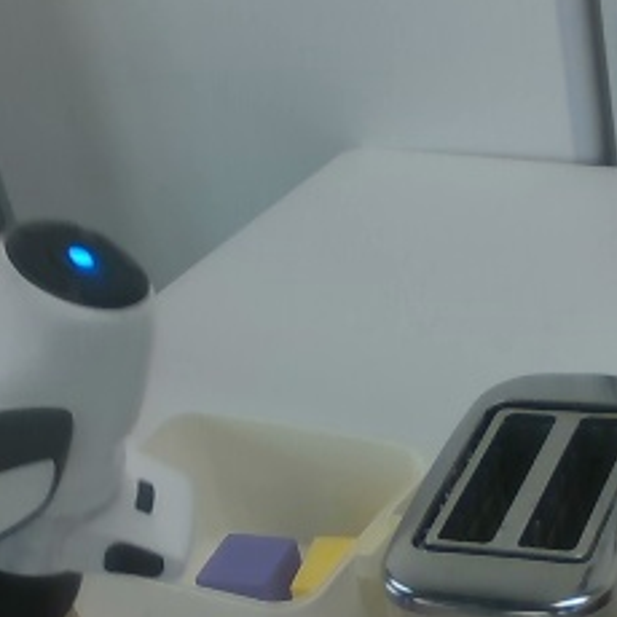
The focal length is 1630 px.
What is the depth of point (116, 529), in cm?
82.8
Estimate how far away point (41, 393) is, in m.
0.731
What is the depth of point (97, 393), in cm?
75.3
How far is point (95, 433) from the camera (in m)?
0.772
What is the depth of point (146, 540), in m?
0.835
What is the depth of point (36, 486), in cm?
74.6
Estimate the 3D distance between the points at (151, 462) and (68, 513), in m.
0.078
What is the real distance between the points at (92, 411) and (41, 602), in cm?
15.0
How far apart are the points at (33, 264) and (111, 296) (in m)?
0.037
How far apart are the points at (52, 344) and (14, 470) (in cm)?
5.8
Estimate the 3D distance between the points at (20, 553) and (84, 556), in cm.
3.3
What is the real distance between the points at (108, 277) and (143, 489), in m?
0.151
